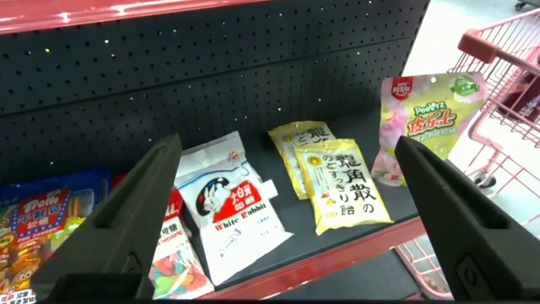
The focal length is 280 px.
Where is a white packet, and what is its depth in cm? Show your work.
Location: (218, 180)
Edge pixels: (194, 148), (253, 261)
Apparent size = √((253 - 194)² + (261 - 148)²) = 127 px
True size ≈ 22.1 cm
Distance = focal length × true size / apparent size = 280 × 22.1 / 127 = 48.7 cm
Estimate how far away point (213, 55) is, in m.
0.467
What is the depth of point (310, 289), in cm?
77.2
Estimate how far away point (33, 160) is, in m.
0.470
